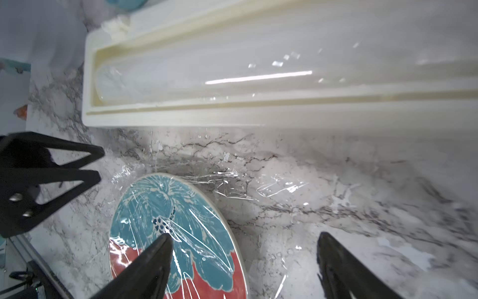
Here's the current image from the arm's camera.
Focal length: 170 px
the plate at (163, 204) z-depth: 20.4 centimeters.
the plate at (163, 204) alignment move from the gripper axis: Left 9.4 centimeters / down 6.1 centimeters.
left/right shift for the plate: Left 9.4 centimeters.
